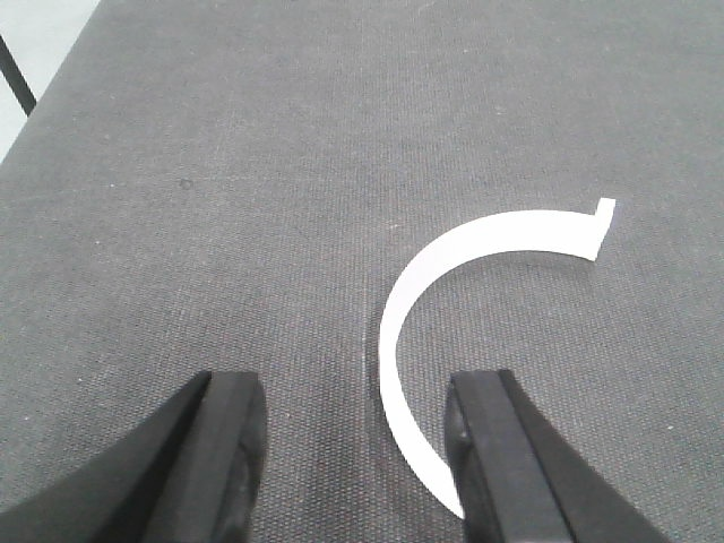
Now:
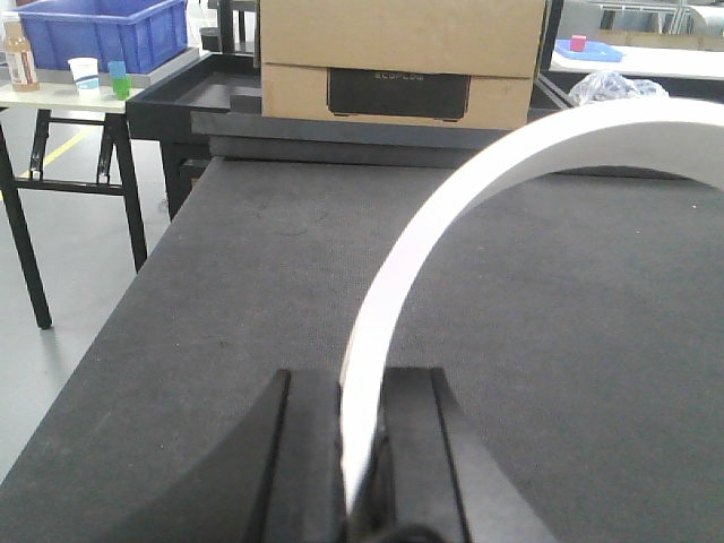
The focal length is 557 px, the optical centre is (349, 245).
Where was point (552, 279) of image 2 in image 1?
out of view
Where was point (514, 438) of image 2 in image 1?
[695, 353]
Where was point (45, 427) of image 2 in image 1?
out of view
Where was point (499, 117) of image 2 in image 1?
out of view
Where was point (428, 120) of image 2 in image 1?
out of view
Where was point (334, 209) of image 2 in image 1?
out of view
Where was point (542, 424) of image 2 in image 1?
out of view
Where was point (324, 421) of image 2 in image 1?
moved
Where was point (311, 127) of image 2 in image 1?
out of view
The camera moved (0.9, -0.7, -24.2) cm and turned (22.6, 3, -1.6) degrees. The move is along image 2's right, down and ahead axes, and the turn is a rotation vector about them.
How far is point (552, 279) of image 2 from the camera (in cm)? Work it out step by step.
Match in image 1: out of view, so can't triangulate
Depth: about 70.4 cm
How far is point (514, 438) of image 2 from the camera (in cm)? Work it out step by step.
Match in image 1: (695, 353)
Lens distortion: small
Corrected for the turn = (695, 353) rotated by (-22.6, -3, 1.6) degrees = (705, 617)
Shift in x = 705 - 514 = 191 px
Pixels from centre = 705 - 349 = 356 px
Depth = (focal length * move right - pixels from centre * move ahead) / shift = (557 * 0.9 - 356 * (-24.2)) / 191 = (501.3 - (-8615.2)) / 191 = 9116.5 / 191 = 47.7 cm
